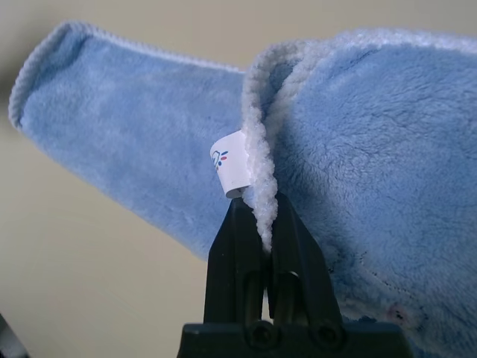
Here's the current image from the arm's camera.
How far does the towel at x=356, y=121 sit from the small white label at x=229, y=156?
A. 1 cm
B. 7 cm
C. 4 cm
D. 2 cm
B
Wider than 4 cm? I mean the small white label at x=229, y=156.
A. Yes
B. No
B
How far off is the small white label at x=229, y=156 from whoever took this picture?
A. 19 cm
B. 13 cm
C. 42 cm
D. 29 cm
B
